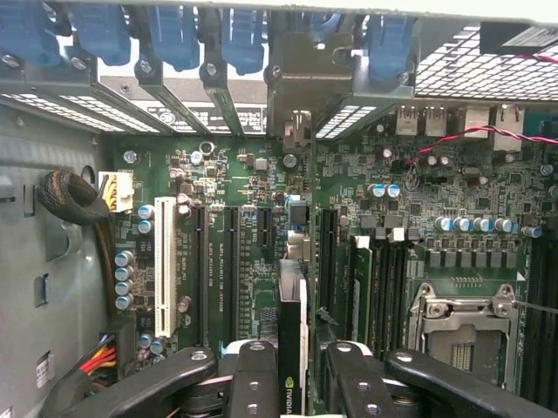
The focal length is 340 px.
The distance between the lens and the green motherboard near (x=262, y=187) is 220 mm.
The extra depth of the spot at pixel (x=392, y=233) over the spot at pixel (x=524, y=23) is 137 mm.
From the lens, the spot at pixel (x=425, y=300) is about 224 mm away.
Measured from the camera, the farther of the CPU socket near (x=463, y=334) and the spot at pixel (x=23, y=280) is the CPU socket near (x=463, y=334).
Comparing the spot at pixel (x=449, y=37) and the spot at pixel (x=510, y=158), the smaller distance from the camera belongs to the spot at pixel (x=449, y=37).
